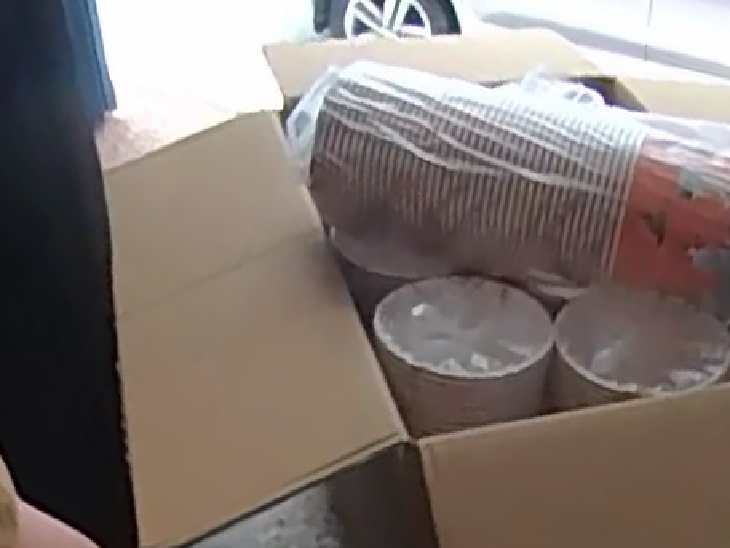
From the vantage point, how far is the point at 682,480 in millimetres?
894

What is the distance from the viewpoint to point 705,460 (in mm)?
898

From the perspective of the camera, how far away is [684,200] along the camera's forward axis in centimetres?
95.2

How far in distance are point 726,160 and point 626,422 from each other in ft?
0.927

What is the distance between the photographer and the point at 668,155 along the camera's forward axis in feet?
3.396

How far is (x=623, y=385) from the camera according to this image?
3.038ft

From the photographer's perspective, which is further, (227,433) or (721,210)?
(227,433)

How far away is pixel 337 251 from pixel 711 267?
1.201 feet

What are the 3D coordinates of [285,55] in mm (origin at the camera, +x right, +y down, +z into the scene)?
(-102, -289, 1479)

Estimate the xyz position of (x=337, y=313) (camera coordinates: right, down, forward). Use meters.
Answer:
(-0.024, 0.037, 1.009)

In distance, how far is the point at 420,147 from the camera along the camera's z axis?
0.989 metres

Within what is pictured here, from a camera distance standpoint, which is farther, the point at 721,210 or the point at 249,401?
the point at 249,401

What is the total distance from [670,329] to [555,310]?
0.395ft

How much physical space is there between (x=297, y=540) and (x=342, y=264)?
1.499 feet

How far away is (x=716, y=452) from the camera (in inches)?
35.50

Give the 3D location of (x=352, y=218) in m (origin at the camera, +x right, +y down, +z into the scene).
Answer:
(-0.011, -0.055, 1.085)

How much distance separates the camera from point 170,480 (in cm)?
111.1

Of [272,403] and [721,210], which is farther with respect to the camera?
[272,403]

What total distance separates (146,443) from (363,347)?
30.2cm

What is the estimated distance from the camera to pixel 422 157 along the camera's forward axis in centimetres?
99.6

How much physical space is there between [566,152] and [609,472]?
11.60 inches
